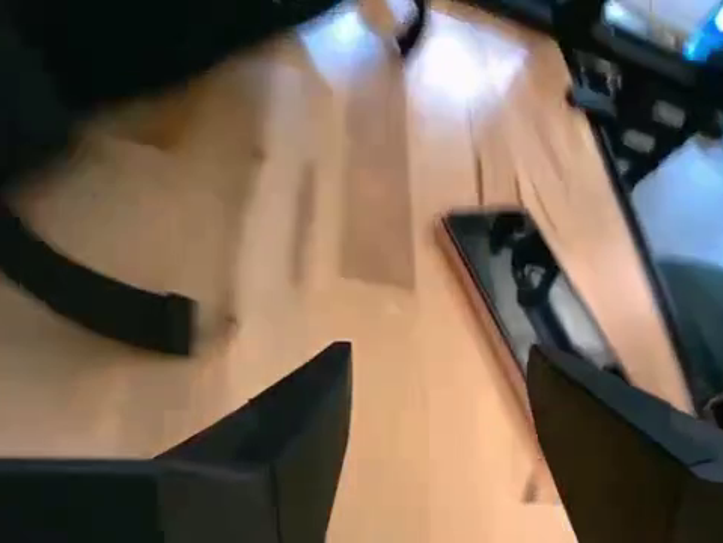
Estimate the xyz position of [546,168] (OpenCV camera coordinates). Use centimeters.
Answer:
(14.9, -8.3, 38.7)

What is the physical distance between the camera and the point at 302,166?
0.289 metres

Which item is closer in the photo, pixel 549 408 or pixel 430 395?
pixel 549 408

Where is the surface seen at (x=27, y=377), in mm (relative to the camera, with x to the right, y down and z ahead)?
(-122, 39, 183)

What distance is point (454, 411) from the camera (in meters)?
0.237

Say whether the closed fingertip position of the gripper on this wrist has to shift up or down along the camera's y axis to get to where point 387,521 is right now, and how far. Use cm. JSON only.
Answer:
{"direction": "down", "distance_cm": 8.3}

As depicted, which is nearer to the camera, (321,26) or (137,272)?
(137,272)

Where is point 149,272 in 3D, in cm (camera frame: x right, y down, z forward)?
(-9.4, 0.0, 22.2)

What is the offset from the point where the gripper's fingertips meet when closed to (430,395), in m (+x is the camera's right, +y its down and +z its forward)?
(0.018, 0.041, 0.129)

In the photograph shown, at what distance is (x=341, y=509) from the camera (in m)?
0.195

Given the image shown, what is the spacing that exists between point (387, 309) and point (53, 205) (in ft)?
0.533

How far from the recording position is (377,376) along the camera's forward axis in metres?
0.233

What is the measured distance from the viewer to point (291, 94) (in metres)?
0.319

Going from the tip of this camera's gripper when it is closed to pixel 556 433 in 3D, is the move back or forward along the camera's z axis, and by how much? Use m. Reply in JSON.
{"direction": "back", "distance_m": 0.025}

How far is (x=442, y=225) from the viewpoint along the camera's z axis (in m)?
0.305

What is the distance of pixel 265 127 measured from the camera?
295mm

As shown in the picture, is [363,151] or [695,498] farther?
[363,151]

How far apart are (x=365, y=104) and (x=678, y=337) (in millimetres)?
270

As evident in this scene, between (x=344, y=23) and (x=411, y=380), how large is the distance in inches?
11.65

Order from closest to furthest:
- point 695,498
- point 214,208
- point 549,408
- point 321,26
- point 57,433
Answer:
point 695,498 < point 549,408 < point 57,433 < point 214,208 < point 321,26

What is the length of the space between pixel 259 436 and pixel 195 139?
0.791 ft

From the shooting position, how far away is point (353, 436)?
21.3 cm

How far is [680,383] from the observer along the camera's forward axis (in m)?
0.302

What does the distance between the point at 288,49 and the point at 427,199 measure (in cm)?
14.7

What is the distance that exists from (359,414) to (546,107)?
35.5 cm

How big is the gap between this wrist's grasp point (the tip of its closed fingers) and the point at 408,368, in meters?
0.136

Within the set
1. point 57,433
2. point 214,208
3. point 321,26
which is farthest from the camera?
point 321,26
